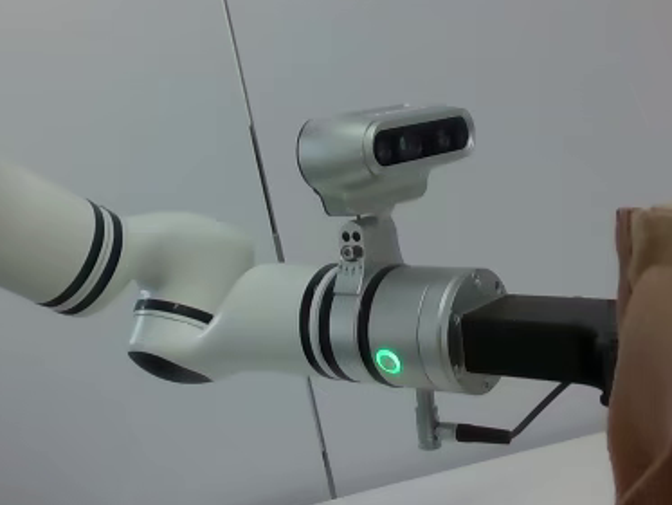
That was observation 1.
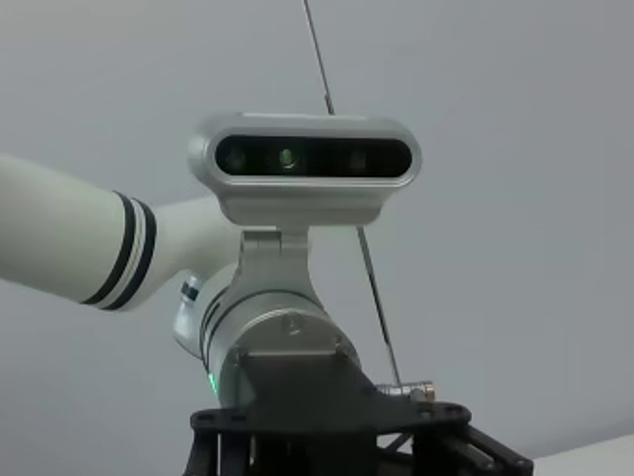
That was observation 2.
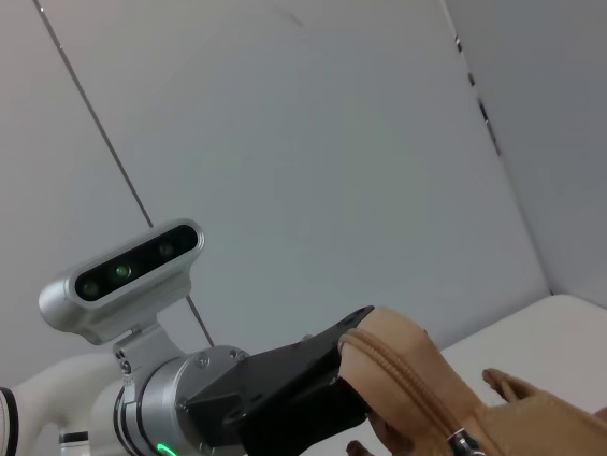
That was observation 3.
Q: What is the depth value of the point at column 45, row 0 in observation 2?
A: Depth: 0.813 metres.
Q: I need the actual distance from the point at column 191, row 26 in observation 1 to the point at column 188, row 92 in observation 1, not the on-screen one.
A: approx 0.050 metres
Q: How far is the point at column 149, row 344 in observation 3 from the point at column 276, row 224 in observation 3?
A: It comes to 0.398 metres.
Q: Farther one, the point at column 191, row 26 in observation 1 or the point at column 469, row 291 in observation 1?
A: The point at column 191, row 26 in observation 1 is farther.
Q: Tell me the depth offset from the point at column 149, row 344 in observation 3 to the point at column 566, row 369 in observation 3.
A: by 0.312 metres
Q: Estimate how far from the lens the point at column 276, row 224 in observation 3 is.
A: I'd say 0.737 metres.
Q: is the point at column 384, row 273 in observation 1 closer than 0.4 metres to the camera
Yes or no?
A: no
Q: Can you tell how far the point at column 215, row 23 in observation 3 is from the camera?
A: Around 0.677 metres.
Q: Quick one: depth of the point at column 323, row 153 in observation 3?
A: Estimated at 0.732 metres.
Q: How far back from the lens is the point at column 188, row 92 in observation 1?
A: Somewhere near 0.827 metres.
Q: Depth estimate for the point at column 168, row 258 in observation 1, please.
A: Roughly 0.598 metres from the viewpoint.
